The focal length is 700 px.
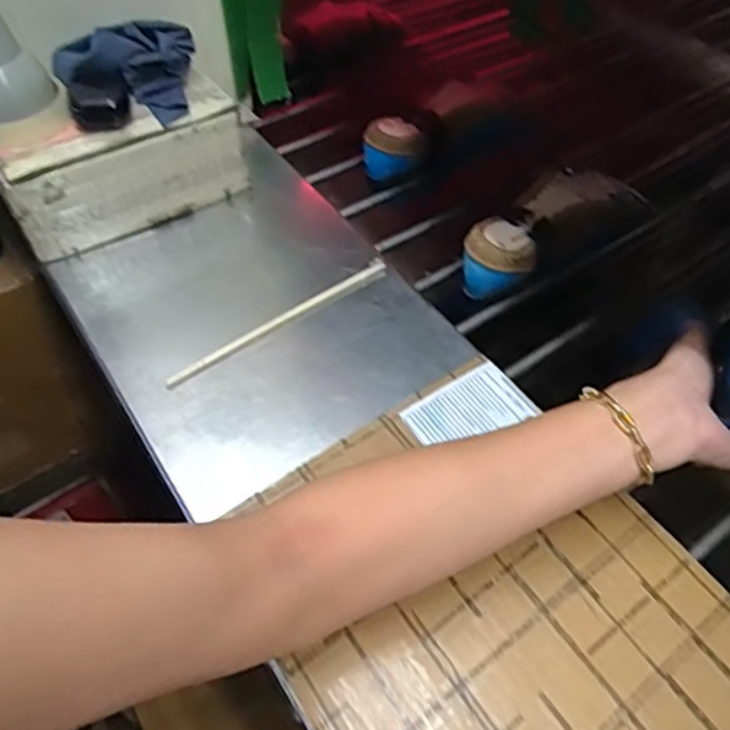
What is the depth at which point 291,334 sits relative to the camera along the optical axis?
0.57 m

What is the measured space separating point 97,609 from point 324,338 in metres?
0.33

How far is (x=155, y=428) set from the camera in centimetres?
51.3

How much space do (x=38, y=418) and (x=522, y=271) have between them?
1.892ft

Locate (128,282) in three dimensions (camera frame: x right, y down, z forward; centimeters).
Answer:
(-21.4, -7.7, 66.9)

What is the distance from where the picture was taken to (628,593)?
42.1cm

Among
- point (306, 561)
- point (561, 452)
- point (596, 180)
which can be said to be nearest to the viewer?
point (306, 561)

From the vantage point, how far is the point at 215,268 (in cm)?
70.0

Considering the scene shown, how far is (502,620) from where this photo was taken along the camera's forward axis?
0.42 metres

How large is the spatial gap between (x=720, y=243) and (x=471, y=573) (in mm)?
474

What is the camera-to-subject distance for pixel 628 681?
1.287ft

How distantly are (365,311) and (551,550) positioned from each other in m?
0.24

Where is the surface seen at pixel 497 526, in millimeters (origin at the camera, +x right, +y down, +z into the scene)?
(73, 87, 387)

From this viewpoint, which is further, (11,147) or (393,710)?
(11,147)

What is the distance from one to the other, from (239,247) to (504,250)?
26.5 centimetres

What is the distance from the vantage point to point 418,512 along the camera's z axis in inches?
14.75

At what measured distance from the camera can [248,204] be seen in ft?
2.24

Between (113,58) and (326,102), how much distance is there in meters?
0.32

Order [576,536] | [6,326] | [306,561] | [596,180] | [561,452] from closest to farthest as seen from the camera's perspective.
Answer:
[306,561] < [561,452] < [576,536] < [596,180] < [6,326]

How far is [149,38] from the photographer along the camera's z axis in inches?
23.68

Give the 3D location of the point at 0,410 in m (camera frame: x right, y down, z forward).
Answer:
(-0.390, 0.045, 0.825)

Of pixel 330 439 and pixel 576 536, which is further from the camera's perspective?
pixel 330 439

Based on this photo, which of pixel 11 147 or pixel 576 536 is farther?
pixel 11 147
